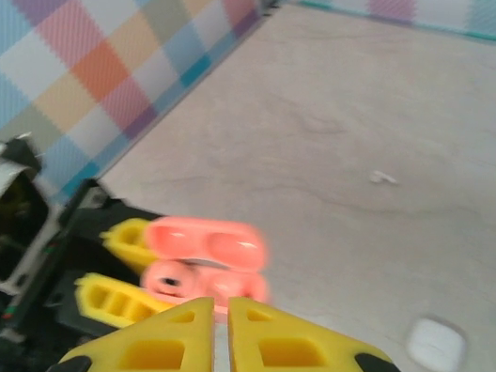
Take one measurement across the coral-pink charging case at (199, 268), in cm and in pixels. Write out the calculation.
Actual span ≈ 5.2 cm
Opposite edges: (151, 264), (258, 273)
Span in pixels = √((258 - 151)² + (273 - 264)²) = 107 px
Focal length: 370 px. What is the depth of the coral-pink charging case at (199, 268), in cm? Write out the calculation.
Distance = focal length · actual span / span in pixels = 370 · 5.2 / 107 = 18.0 cm
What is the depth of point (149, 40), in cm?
73.1
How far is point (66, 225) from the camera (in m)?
0.208
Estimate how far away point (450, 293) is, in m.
0.392
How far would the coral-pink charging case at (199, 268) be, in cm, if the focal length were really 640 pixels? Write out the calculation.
Distance = focal length · actual span / span in pixels = 640 · 5.2 / 107 = 31.1 cm
